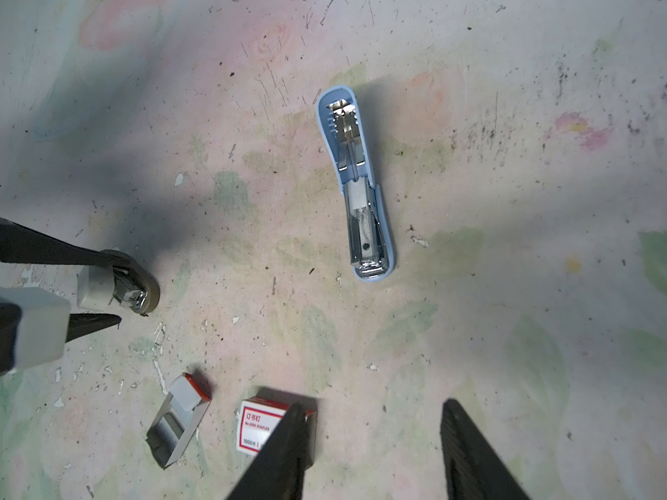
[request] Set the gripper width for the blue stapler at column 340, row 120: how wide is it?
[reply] Roughly 2.3 cm.
